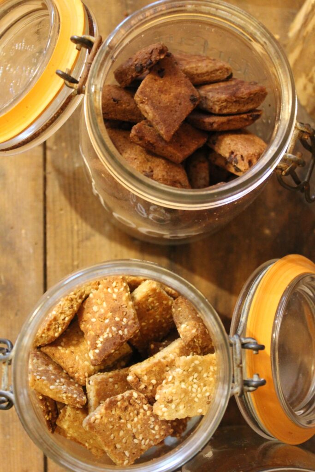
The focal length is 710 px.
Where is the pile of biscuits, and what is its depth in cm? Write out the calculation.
Location: (122, 366)
Edge pixels: (38, 406), (205, 328)
Apparent span = sqrt((205 - 38)^2 + (406 - 328)^2) = 184 px
True span ≈ 9.5 cm
Depth = focal length * true span / apparent span = 710 * 9.5 / 184 = 36.7 cm
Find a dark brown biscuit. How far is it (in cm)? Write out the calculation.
Location: (166, 97)
Edge pixels: (166, 56), (166, 140)
Apparent span = 140 - 56 = 84 px
True span ≈ 4.1 cm
Depth = focal length * true span / apparent span = 710 * 4.1 / 84 = 34.7 cm
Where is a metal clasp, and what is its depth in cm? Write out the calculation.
Location: (238, 365)
Edge pixels: (242, 337), (242, 394)
Apparent span = 394 - 337 = 57 px
True span ≈ 2.9 cm
Depth = focal length * true span / apparent span = 710 * 2.9 / 57 = 36.1 cm
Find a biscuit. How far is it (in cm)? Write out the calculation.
Location: (80, 354)
Edge pixels: (42, 347), (129, 355)
Apparent span = sqrt((129 - 42)^2 + (355 - 347)^2) = 87 px
True span ≈ 4.6 cm
Depth = focal length * true span / apparent span = 710 * 4.6 / 87 = 37.5 cm
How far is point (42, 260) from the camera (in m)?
0.435
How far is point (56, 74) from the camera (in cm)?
36.4
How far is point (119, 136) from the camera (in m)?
0.368
